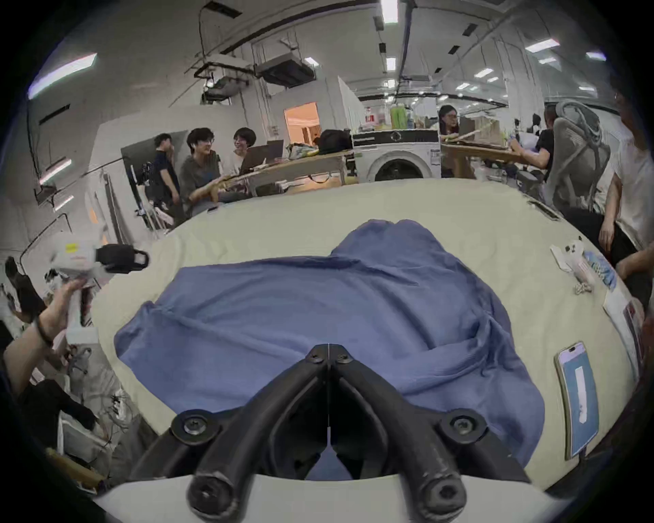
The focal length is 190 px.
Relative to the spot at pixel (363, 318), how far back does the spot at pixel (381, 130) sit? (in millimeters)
Approximately 809 millimetres.
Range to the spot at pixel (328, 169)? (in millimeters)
Approximately 1251 millimetres.
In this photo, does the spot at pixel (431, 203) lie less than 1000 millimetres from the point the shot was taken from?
Yes.
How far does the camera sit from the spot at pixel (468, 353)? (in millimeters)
Approximately 154 millimetres.
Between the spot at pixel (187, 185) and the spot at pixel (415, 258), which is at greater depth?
The spot at pixel (187, 185).
